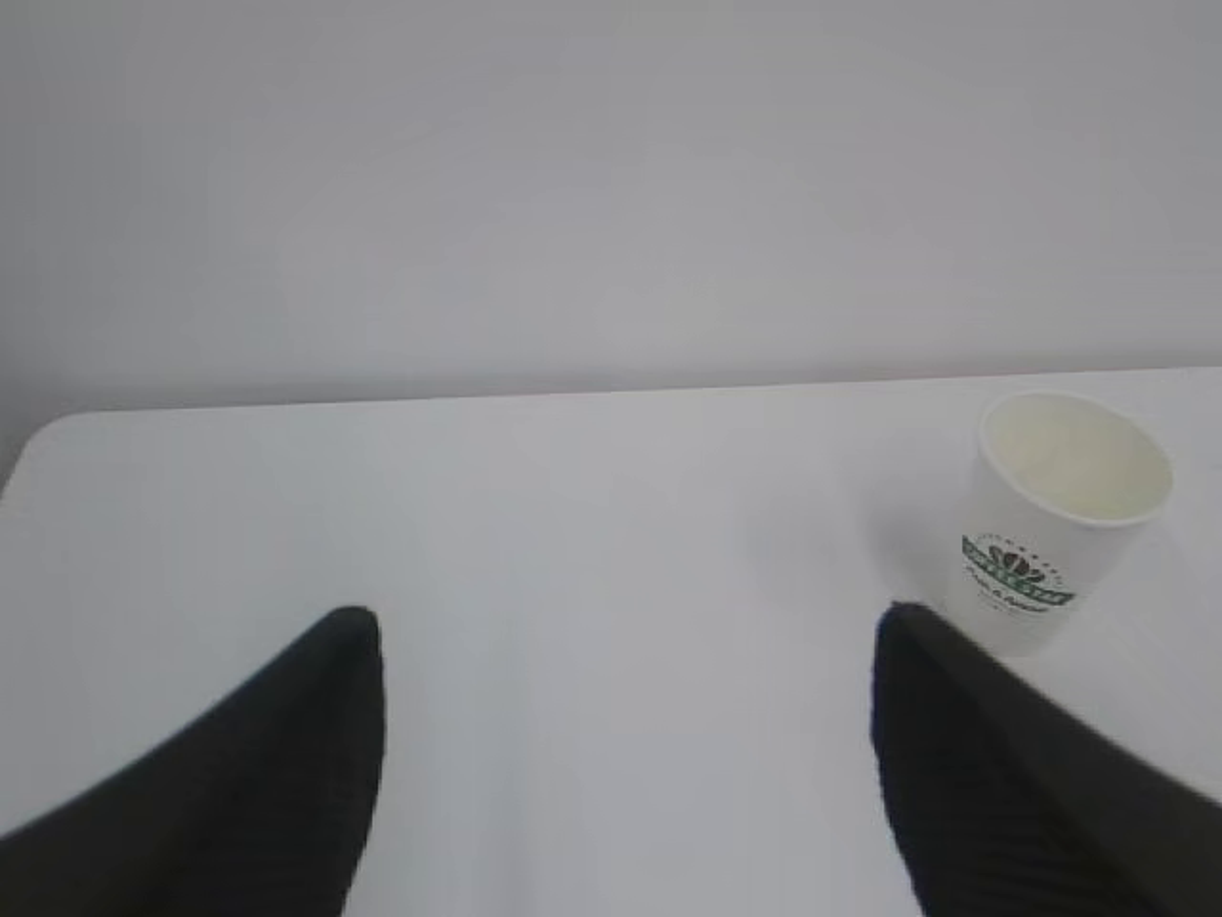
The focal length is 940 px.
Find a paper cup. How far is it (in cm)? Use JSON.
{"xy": [1072, 478], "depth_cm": 47.1}
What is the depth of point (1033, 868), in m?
0.078
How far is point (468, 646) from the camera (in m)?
0.474
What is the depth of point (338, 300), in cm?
57.6
